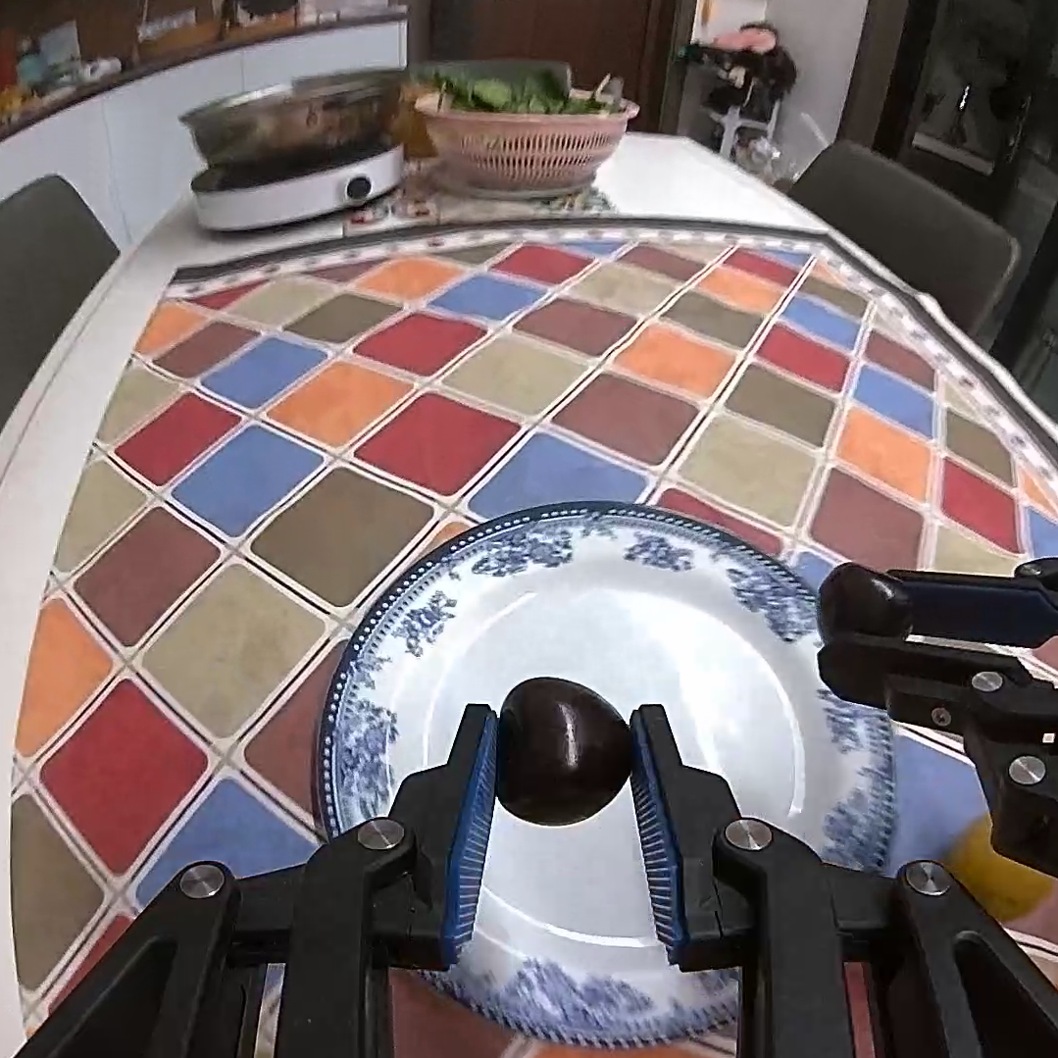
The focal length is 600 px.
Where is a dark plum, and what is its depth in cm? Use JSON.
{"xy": [563, 764], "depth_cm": 10.6}
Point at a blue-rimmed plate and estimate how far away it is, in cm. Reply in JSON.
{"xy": [394, 629], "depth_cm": 22.8}
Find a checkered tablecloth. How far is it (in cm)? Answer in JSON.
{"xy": [414, 433], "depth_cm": 31.4}
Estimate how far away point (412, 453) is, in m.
0.305
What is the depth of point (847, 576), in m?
0.142
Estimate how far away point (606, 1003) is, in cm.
15.2
